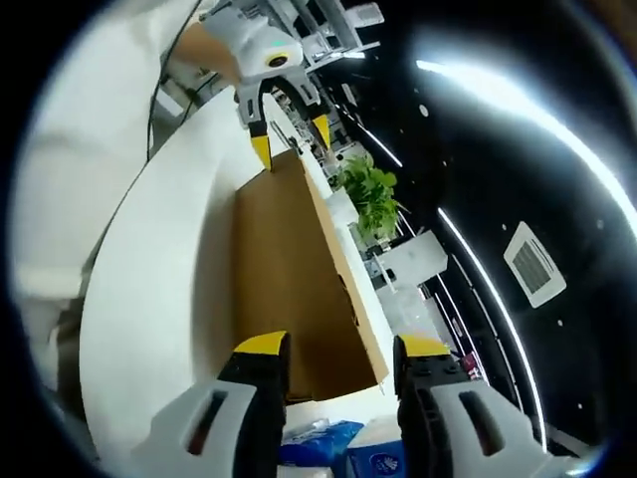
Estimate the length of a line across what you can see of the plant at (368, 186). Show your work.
Actual size ≈ 37.7 cm
Edge pixels: (354, 156), (392, 233)
Size in the image = √((392 − 354)² + (233 − 156)²) = 86 px
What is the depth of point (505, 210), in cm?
204.5
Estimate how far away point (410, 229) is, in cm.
547.4
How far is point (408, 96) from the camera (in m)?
2.742
